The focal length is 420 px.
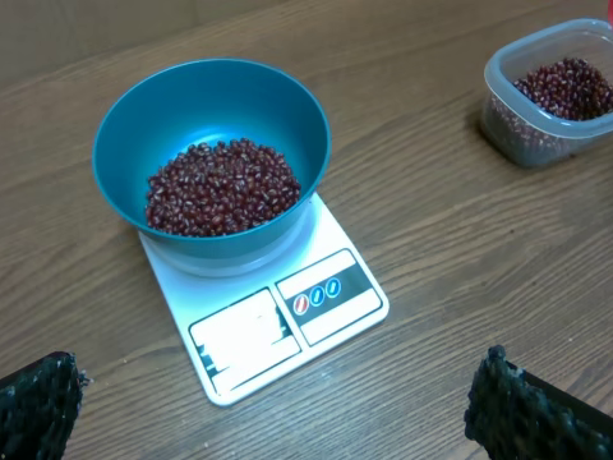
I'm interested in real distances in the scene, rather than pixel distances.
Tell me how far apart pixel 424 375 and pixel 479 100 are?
31.5 centimetres

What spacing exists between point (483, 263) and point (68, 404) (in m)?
0.344

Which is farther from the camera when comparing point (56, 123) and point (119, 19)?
point (119, 19)

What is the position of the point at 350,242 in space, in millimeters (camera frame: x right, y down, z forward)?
(36, 10, 345)

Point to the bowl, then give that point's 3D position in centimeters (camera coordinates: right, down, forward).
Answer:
(128, 146), at (-14.0, -6.6, 31.7)

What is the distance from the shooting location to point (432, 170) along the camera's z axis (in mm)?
416

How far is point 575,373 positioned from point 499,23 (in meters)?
0.442

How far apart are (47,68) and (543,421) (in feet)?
1.895

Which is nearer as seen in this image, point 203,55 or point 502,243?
point 502,243

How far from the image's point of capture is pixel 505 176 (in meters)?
0.415

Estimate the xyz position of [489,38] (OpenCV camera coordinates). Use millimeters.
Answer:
(229, -239, 530)

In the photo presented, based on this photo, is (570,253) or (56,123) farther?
(56,123)

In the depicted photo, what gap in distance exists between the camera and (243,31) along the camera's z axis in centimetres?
52.4

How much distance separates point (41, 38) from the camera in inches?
17.60

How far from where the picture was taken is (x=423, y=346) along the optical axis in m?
0.325

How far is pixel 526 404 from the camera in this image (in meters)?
0.081

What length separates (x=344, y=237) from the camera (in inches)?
13.66

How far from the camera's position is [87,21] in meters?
0.457
